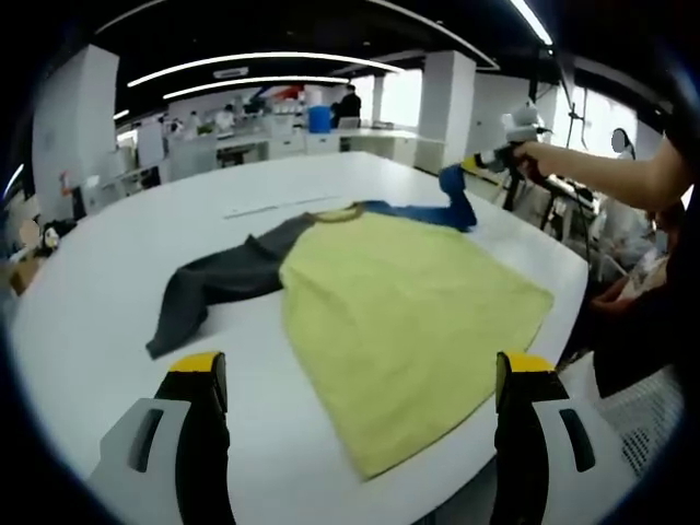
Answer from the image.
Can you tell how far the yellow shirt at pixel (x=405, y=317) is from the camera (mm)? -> The depth is 255 mm.
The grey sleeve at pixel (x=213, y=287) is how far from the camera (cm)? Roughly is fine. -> Approximately 25 cm.
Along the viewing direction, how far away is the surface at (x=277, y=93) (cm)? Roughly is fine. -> 482 cm, roughly.
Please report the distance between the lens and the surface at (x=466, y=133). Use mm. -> 3777 mm.
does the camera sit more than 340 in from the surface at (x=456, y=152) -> No.
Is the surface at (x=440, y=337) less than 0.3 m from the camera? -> Yes.
